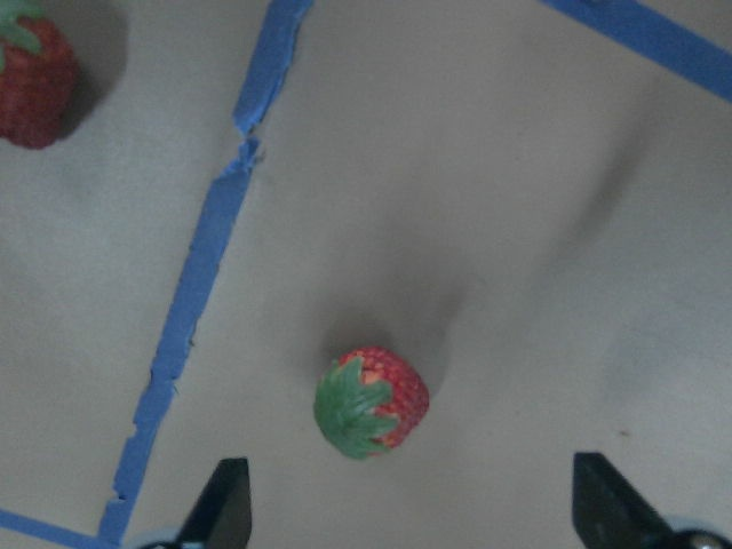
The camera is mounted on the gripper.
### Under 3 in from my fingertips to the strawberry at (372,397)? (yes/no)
Yes.

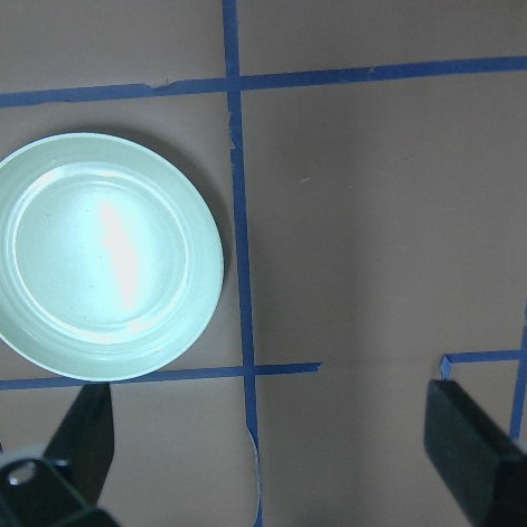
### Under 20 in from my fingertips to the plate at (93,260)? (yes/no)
Yes.

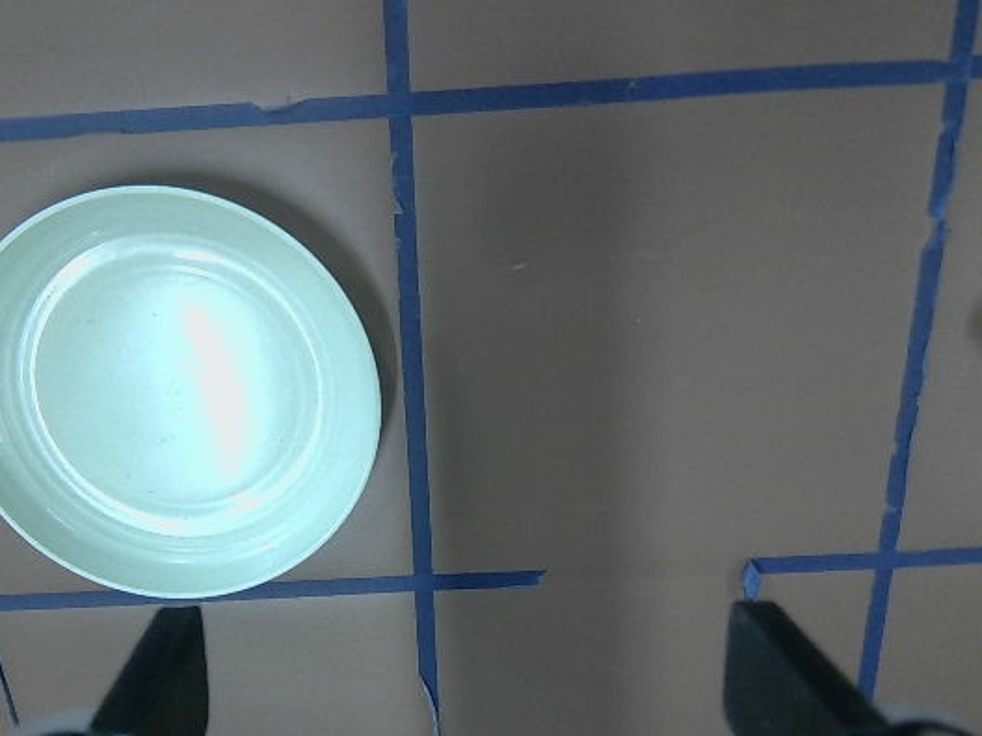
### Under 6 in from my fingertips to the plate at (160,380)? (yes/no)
No.

